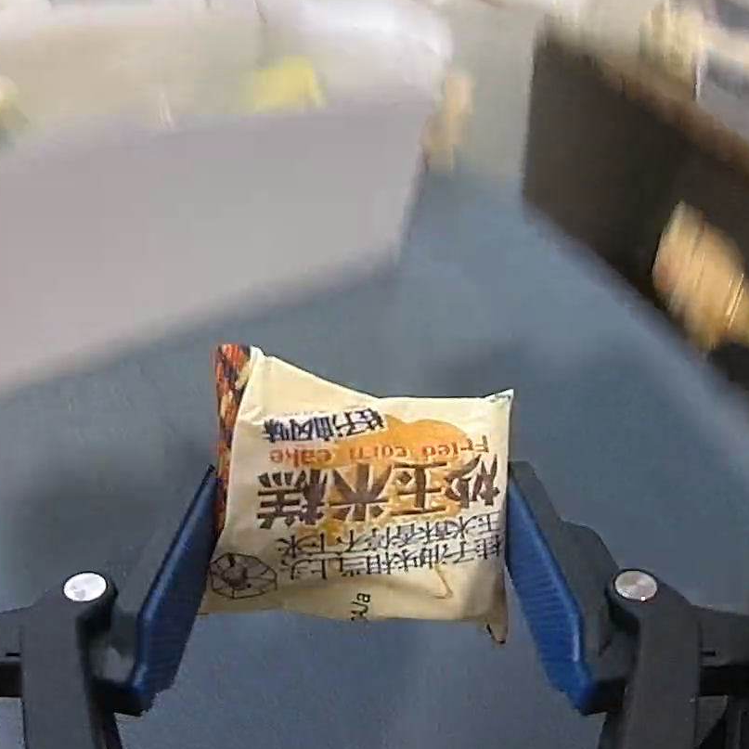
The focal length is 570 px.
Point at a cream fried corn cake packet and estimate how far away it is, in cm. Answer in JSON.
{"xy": [359, 506], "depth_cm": 11.3}
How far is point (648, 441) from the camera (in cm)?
30.5
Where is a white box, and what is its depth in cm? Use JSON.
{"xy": [106, 230], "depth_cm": 22.1}
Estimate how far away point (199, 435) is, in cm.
25.0
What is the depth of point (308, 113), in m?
0.250
